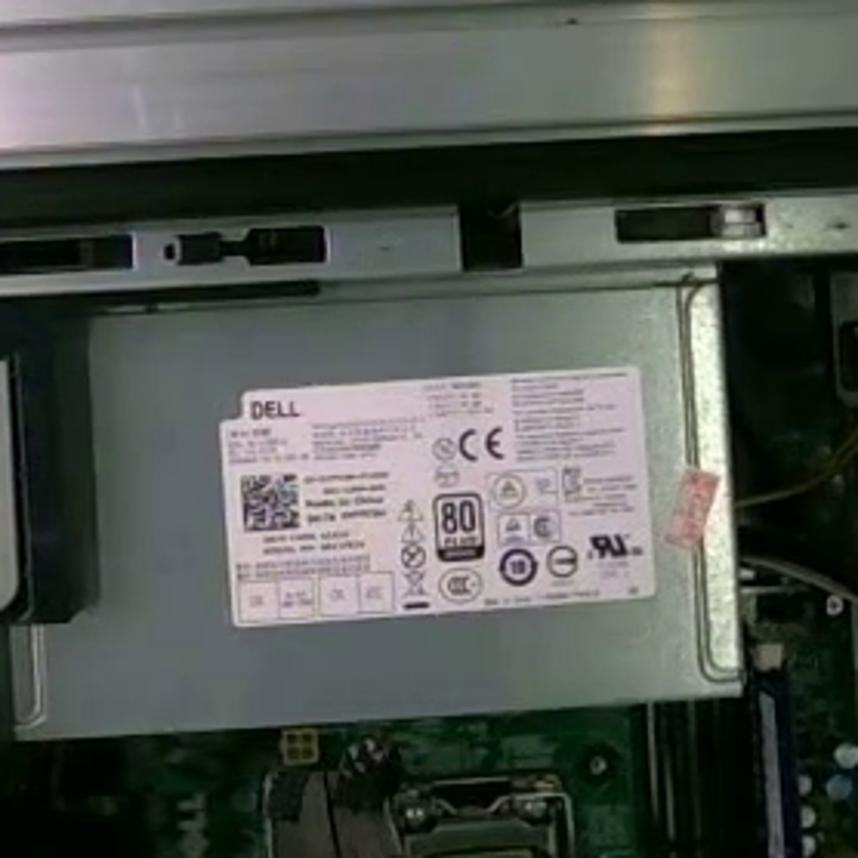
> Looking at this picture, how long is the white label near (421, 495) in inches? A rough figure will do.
I'd guess 3 inches.
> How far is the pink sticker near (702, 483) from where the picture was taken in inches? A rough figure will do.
The camera is 9 inches from the pink sticker near (702, 483).
